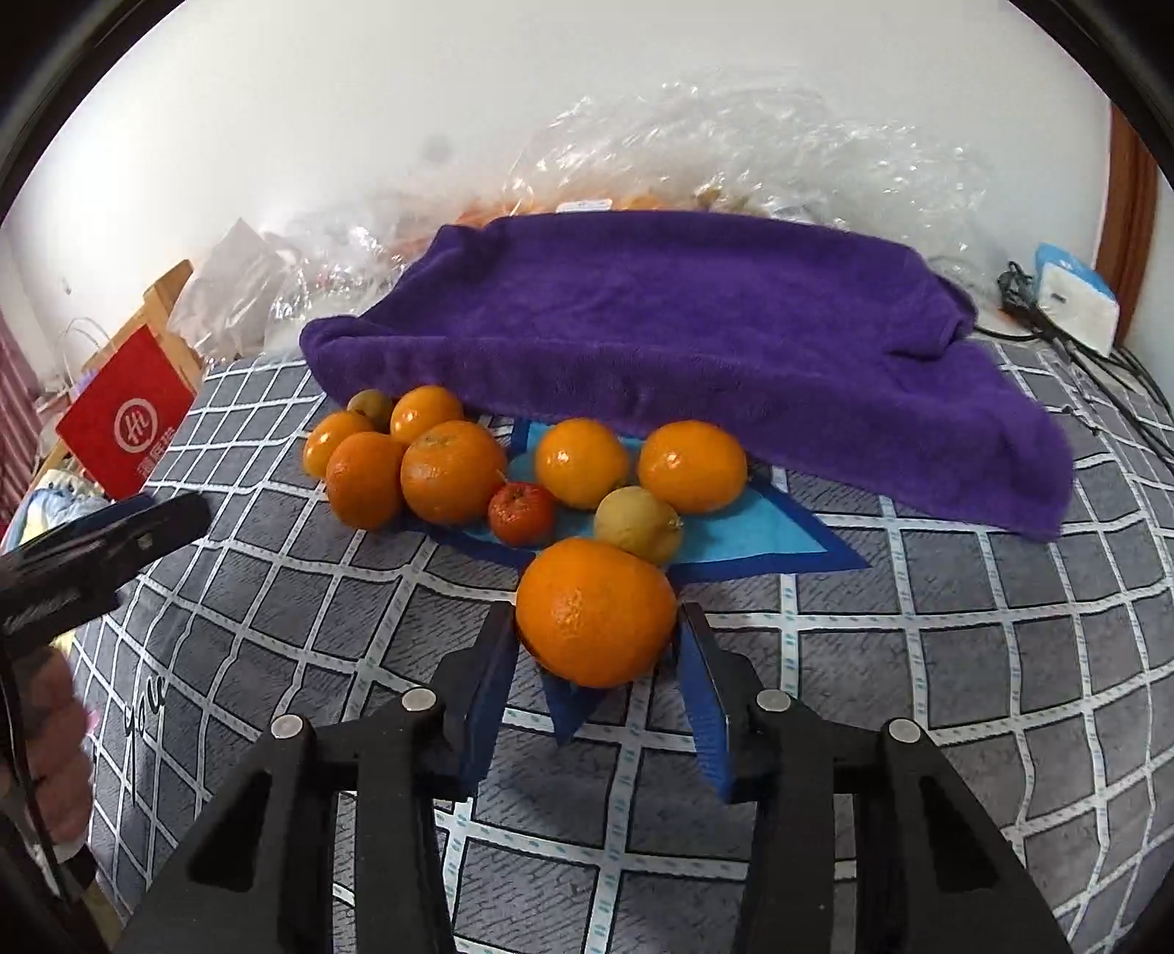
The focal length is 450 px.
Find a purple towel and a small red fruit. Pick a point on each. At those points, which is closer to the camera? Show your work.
Purple towel: pixel (817, 343), depth: about 20.2 cm
Small red fruit: pixel (523, 511), depth: about 14.7 cm
Compare the depths: 14.7 < 20.2
Answer: small red fruit
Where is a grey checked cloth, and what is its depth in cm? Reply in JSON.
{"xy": [254, 597], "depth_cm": 15.4}
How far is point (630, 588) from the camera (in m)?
0.10
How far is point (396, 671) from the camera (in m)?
0.13
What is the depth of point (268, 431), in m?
0.24
